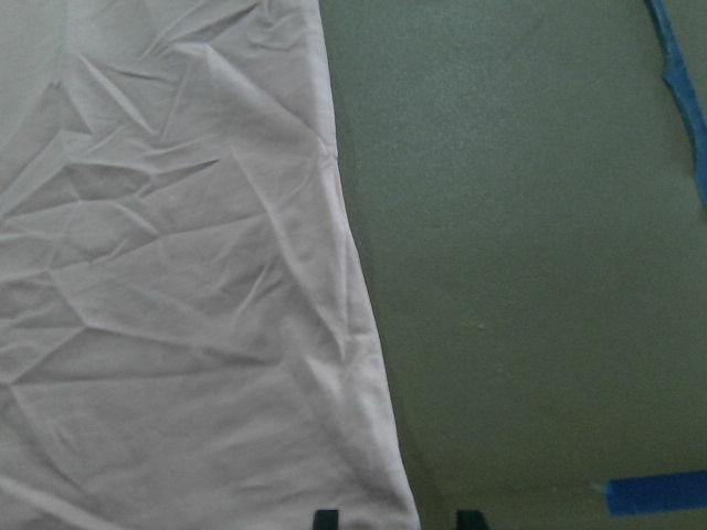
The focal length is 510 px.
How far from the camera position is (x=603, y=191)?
0.183m

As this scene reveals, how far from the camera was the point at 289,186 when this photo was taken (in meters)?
0.192

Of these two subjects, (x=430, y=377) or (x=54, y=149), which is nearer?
(x=430, y=377)

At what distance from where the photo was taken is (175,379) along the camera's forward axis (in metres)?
0.176

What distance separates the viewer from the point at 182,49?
0.218 metres

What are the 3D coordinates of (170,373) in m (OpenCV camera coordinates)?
(-0.064, 0.038, 0.176)

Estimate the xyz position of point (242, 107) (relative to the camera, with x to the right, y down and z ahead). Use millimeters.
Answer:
(-45, -63, 206)

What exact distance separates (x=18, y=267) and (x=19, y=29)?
115 millimetres

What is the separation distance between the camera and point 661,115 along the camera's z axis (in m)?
0.190

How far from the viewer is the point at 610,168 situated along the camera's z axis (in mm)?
186

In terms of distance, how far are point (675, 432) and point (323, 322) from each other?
0.380 ft

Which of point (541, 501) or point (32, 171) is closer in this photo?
point (541, 501)

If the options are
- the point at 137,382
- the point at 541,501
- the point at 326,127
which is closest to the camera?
the point at 541,501

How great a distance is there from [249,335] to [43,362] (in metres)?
0.075

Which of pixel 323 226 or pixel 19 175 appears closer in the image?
pixel 323 226

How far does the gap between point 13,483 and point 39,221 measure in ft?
0.311

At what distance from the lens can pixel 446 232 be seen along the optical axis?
0.603 feet

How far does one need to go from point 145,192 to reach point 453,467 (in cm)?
15.0

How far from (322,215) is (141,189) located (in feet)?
0.240

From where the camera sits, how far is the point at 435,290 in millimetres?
178

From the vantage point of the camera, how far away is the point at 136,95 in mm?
213

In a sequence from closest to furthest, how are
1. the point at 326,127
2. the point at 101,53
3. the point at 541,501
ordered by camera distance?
1. the point at 541,501
2. the point at 326,127
3. the point at 101,53

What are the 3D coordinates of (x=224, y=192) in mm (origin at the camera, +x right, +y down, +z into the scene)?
(-49, -27, 194)
